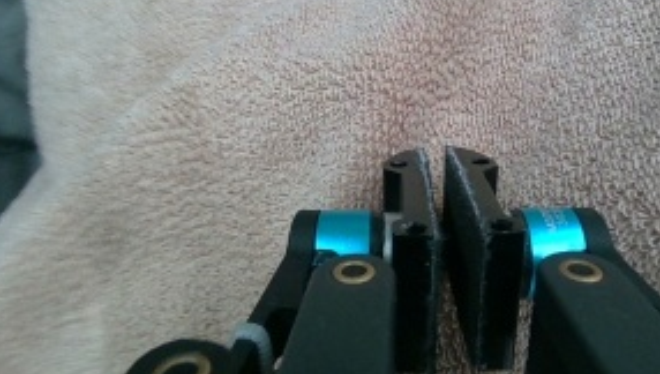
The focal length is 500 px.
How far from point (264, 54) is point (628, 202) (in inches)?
4.04

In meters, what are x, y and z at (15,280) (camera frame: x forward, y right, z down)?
(0.136, -0.079, 0.024)

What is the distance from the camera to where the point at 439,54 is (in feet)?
0.42

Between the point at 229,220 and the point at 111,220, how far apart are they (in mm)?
32

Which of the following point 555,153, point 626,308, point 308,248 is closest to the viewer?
point 626,308

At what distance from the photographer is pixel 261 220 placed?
0.12 m

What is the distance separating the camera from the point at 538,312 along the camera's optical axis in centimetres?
6.9

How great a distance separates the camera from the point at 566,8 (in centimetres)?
13.4

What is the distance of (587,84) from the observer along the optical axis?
0.423 ft

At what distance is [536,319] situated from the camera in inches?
2.74

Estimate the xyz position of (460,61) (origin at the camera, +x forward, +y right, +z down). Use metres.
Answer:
(0.130, 0.035, -0.034)

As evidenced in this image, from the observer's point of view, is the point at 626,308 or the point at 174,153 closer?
the point at 626,308

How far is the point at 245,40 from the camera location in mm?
154

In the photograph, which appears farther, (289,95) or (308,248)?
(289,95)

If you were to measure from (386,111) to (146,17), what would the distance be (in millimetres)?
104

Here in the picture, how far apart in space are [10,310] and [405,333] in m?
0.10

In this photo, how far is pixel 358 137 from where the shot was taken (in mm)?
124

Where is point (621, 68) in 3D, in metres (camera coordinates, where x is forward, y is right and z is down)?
(0.122, 0.076, -0.031)

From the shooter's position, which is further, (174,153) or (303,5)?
(303,5)

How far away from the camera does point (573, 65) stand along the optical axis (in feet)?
0.43

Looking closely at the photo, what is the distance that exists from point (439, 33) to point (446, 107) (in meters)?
0.02

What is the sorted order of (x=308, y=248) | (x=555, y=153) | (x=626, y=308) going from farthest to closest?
(x=555, y=153)
(x=308, y=248)
(x=626, y=308)

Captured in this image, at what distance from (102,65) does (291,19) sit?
0.224 feet
